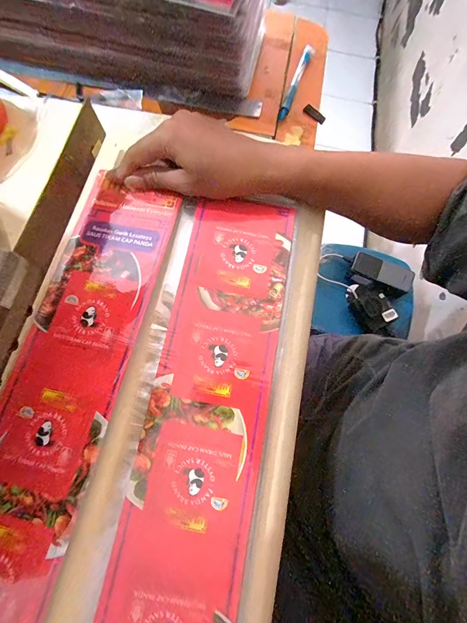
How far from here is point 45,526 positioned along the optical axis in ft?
0.82

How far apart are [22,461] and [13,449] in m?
0.01

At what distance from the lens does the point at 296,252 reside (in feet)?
1.08

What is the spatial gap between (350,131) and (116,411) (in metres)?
1.68

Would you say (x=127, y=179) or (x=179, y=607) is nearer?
(x=179, y=607)

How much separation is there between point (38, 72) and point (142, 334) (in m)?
0.38

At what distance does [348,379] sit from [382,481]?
0.430 feet

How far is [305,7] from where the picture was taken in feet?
6.13

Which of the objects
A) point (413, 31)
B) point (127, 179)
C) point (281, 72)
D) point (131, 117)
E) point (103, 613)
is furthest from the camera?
point (413, 31)

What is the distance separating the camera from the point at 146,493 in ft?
0.85

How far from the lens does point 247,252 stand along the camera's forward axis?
32.2 cm

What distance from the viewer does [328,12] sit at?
1.93 meters

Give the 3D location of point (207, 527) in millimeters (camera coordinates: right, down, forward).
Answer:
(-21, 175, 254)

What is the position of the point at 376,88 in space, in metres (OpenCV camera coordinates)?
(0.731, -1.139, 1.596)

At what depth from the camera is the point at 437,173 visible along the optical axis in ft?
1.09

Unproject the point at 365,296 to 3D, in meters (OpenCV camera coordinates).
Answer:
(0.289, -0.032, 0.685)

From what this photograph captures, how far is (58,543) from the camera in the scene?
0.24 m

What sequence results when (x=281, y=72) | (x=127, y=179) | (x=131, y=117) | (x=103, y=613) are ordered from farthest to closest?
(x=281, y=72), (x=131, y=117), (x=127, y=179), (x=103, y=613)

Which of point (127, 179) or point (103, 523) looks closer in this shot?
point (103, 523)

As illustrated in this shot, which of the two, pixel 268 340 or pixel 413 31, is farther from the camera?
pixel 413 31

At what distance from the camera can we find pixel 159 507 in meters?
0.26

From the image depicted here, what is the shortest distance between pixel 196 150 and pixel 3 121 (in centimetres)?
25.4

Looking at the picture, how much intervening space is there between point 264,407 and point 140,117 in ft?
1.16
